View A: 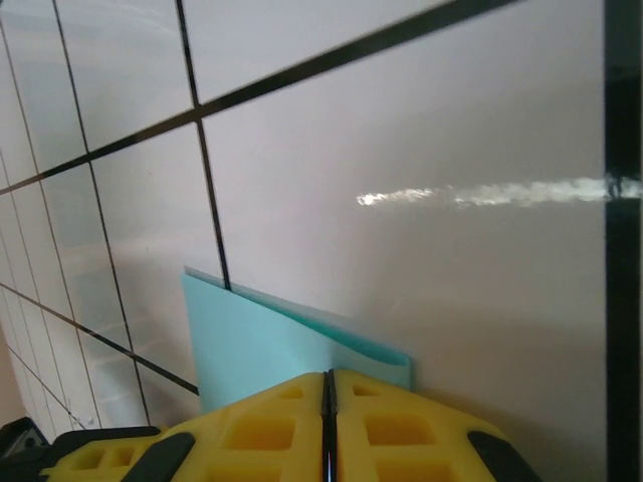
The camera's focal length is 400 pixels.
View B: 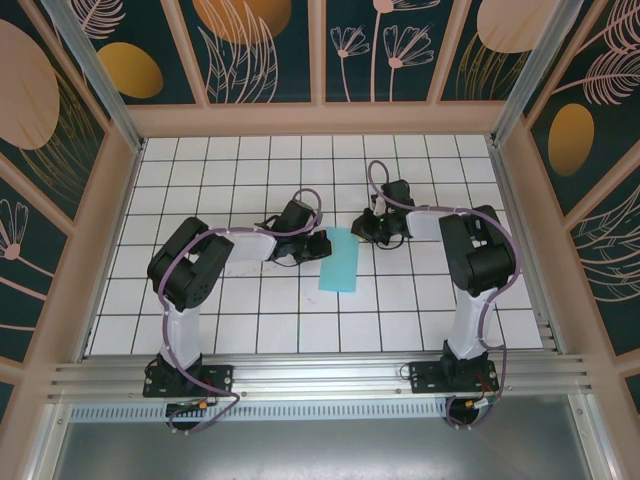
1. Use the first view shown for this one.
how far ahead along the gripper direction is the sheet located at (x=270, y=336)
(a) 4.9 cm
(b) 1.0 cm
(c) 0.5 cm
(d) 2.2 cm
(d)
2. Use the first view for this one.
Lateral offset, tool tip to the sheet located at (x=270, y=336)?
1.7 cm left
